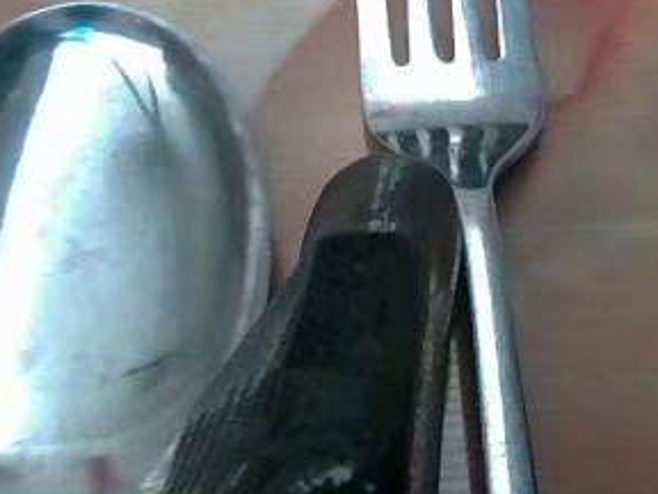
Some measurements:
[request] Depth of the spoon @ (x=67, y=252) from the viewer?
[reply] 106 mm.
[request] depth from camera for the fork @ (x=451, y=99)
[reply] 121 mm.
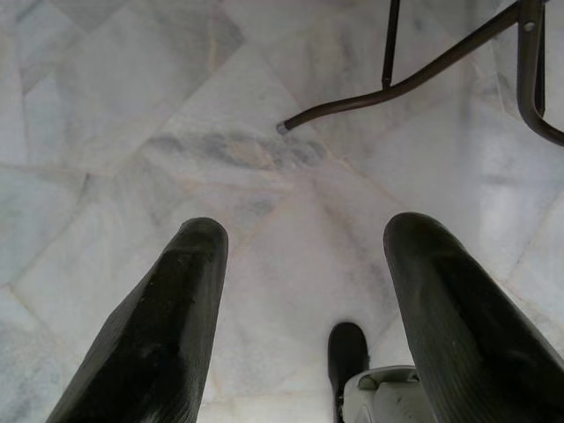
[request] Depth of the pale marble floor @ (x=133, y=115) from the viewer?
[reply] 805 mm.
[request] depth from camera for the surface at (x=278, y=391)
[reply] 632 mm.
